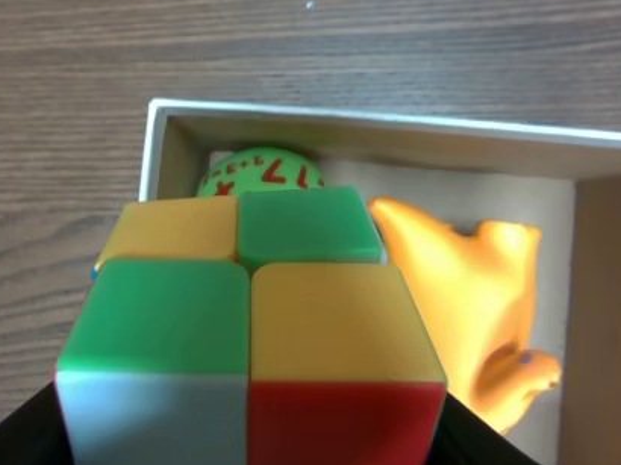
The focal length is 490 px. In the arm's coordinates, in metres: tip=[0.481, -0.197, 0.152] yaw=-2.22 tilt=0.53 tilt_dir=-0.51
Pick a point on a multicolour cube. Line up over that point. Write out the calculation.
Multicolour cube: pixel (249, 364)
Where the gripper would land: (248, 375)
Gap right in the image ~ 0.003 m
Gap up in the image ~ 0.010 m
Image right, in the arm's axes = (cos(yaw), sin(yaw)) = (cos(-2.22), sin(-2.22)) = (-0.605, -0.797)
Image up, in the arm's axes = (-sin(yaw), cos(yaw)) = (0.797, -0.605)
Move = gap right * image right + gap up * image up = 0.003 * (-0.605, -0.797) + 0.010 * (0.797, -0.605) = (0.006, -0.008) m
Goal = tip + move = (0.481, -0.197) + (0.006, -0.008) = (0.487, -0.205) m
Distance to move = sqrt(0.006**2 + (-0.008)**2) = 0.010 m
Already lined up (within 0.02 m)? 0.010 < 0.02, so yes
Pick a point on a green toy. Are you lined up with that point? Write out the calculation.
Green toy: pixel (262, 168)
Where the gripper would land: (248, 375)
Gap right in the image ~ -0.003 m
Gap up in the image ~ 0.053 m
Image right, in the arm's axes = (cos(yaw), sin(yaw)) = (cos(-2.22), sin(-2.22)) = (-0.605, -0.797)
Image up, in the arm's axes = (-sin(yaw), cos(yaw)) = (0.797, -0.605)
Move = gap right * image right + gap up * image up = -0.003 * (-0.605, -0.797) + 0.053 * (0.797, -0.605) = (0.044, -0.030) m
Goal = tip + move = (0.481, -0.197) + (0.044, -0.030) = (0.525, -0.227) m
Distance to move = sqrt(0.044**2 + (-0.030)**2) = 0.053 m
Lined up (within 0.02 m)? 0.053 >= 0.02, so no
